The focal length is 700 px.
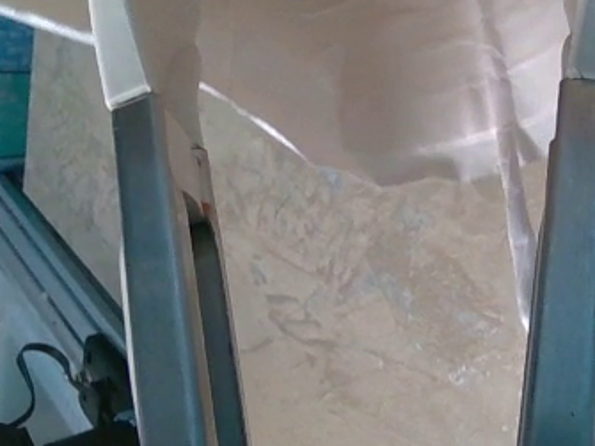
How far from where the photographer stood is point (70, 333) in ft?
1.829

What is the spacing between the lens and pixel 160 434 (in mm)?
80

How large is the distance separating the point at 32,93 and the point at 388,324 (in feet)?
1.250

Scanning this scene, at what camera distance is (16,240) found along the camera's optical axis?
2.047 ft

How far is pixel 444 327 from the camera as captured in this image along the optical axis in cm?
26.5

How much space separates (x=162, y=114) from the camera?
90 mm

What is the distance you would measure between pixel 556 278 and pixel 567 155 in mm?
15

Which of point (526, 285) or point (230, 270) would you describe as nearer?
point (526, 285)

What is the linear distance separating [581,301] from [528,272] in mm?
167

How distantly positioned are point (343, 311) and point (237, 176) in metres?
0.095

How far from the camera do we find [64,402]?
1.906ft

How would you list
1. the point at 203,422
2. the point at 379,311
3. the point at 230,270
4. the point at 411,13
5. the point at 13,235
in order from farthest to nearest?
the point at 13,235 > the point at 230,270 > the point at 379,311 > the point at 411,13 > the point at 203,422

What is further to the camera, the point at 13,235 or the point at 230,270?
the point at 13,235

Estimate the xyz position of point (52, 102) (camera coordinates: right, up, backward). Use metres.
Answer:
(-0.176, 0.087, -0.525)

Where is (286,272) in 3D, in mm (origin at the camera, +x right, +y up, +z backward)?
(-5, -24, -338)

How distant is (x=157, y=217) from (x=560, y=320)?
0.159ft

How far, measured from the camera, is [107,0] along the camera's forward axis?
93 millimetres

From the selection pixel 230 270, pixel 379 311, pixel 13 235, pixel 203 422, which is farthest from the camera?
pixel 13 235

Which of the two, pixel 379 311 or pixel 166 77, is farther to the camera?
pixel 379 311

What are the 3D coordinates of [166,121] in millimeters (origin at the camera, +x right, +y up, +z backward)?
(-16, 13, -90)

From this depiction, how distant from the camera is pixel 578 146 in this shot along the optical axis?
0.257 feet

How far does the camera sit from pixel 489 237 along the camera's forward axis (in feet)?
0.801

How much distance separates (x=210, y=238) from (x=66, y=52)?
1.449ft
